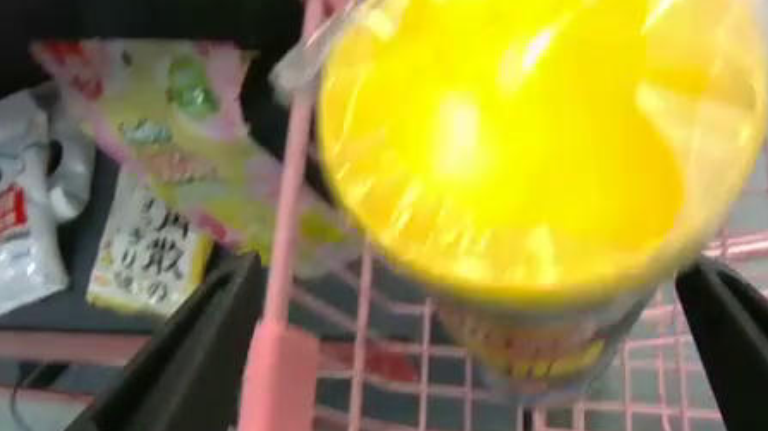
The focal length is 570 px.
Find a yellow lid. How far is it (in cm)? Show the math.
Position in the image: (542, 107)
Opposite edges: (320, 144), (760, 144)
Span in the image = 760 - 320 = 440 px
True span ≈ 6.3 cm
Depth = focal length · true span / span in the image = 570 · 6.3 / 440 = 8.2 cm
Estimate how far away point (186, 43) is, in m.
0.29
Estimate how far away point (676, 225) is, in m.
0.07
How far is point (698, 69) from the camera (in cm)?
7.9
